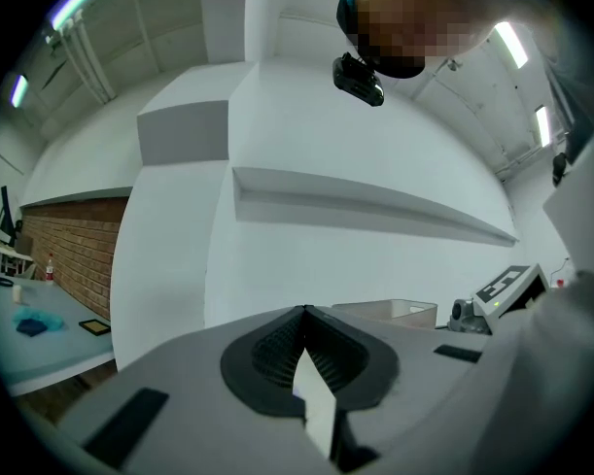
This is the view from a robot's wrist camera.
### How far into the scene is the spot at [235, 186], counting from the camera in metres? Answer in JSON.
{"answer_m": 0.538}

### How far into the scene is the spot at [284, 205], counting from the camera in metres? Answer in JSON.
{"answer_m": 0.629}

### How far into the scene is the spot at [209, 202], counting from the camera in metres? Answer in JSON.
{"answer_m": 0.395}

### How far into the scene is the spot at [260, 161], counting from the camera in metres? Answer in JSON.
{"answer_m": 0.487}

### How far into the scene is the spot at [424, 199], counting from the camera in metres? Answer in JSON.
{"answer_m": 0.586}

